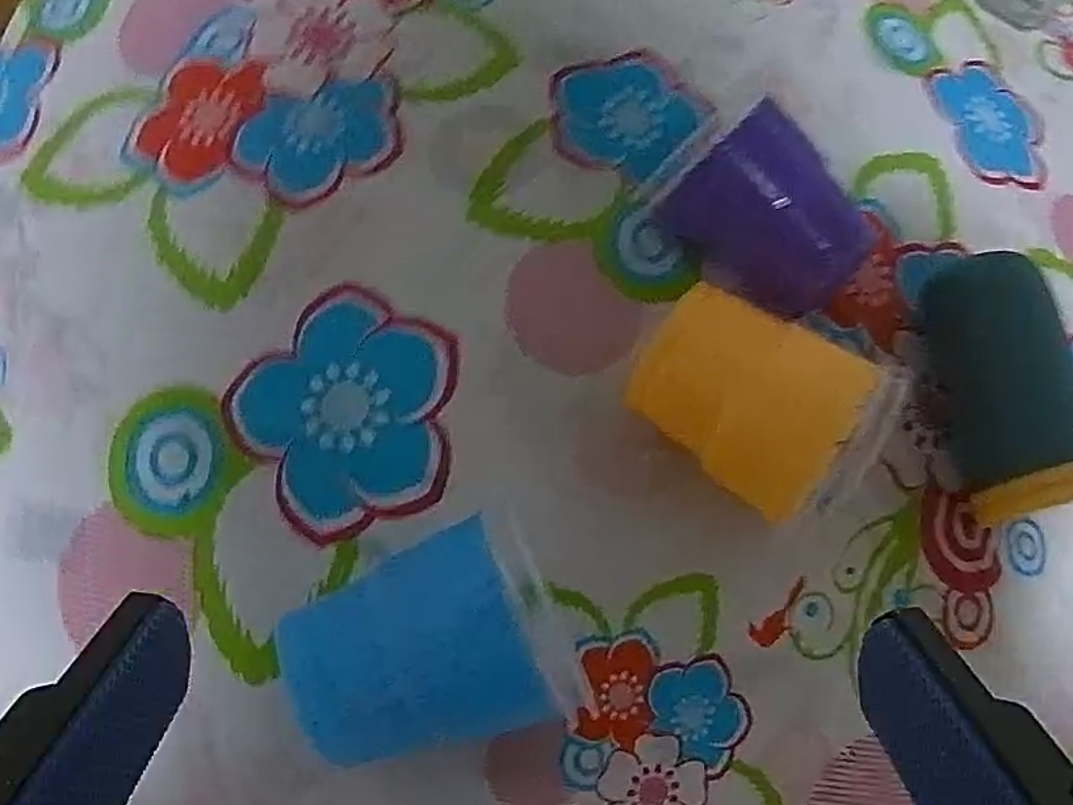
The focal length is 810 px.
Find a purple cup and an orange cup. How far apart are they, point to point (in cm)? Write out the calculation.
Purple cup: pixel (759, 209), depth ≈ 28.1 cm
Orange cup: pixel (755, 401), depth ≈ 24.8 cm
Difference across the image ≈ 6.9 cm
Depth difference = 28.1 - 24.8 = 3.3 cm
Distance = sqrt(difference across the image^2 + depth difference^2) = sqrt(6.9^2 + 3.3^2) = 7.6 cm
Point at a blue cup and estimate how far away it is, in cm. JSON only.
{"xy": [411, 642], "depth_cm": 21.0}
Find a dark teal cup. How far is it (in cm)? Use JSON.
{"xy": [1011, 380], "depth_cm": 27.7}
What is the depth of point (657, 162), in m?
0.343
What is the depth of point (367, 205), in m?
0.320
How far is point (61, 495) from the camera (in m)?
0.264
